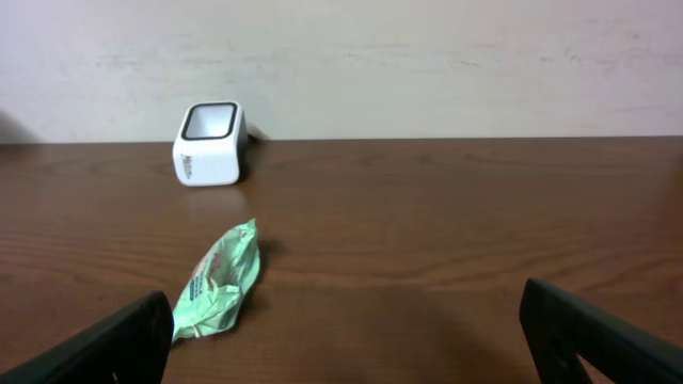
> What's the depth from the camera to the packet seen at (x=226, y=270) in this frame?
0.290 meters
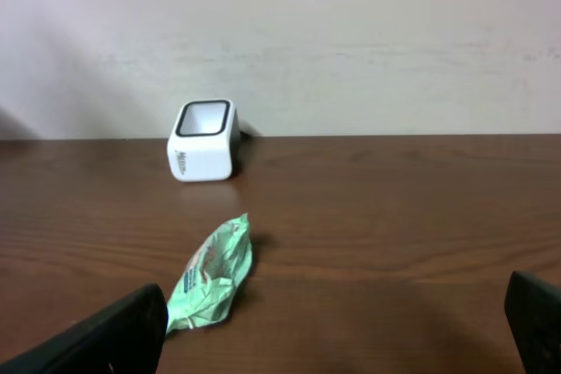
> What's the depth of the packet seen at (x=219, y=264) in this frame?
0.290 meters
